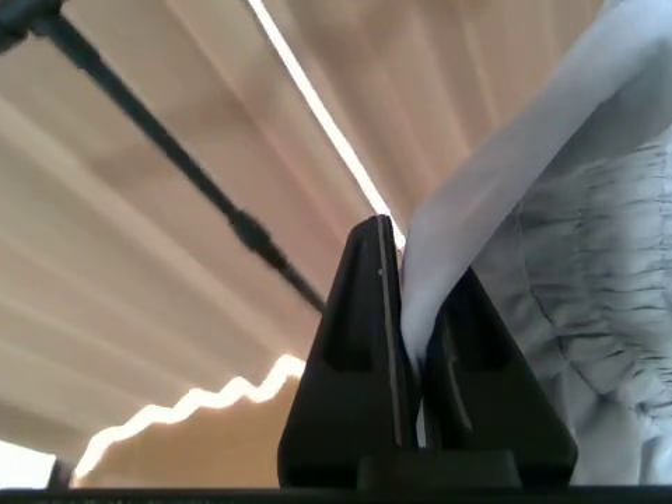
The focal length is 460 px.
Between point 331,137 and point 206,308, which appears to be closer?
point 331,137

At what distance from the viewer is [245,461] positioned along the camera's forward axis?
1.335 m

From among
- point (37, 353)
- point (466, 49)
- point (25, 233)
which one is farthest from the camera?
point (37, 353)

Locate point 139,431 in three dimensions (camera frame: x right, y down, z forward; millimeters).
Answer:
(-640, 586, 1505)

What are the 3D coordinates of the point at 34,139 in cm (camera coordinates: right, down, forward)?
(-53.9, -20.2, 83.8)

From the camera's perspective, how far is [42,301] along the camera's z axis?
3.594 ft

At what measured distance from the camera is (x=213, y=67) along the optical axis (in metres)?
0.746

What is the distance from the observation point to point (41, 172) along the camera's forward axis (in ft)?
2.921

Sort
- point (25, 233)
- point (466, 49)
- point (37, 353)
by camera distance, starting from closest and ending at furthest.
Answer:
1. point (466, 49)
2. point (25, 233)
3. point (37, 353)

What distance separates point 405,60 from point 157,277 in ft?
2.453

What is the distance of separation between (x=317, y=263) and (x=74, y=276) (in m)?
0.551

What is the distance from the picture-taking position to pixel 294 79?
2.528 feet

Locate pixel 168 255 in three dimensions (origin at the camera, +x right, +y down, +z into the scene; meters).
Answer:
(-0.379, 0.008, 1.048)

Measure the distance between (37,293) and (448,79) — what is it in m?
1.012

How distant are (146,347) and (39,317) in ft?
0.856

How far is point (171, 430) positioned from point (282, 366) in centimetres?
42.6

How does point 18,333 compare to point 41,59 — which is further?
point 18,333

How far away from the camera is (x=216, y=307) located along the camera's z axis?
118.5 centimetres

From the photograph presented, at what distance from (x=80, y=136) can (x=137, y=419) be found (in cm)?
102.5

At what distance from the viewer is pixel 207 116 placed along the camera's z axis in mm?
813

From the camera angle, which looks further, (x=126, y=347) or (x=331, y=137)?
(x=126, y=347)

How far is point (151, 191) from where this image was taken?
0.926m

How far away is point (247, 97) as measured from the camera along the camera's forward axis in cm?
78.4
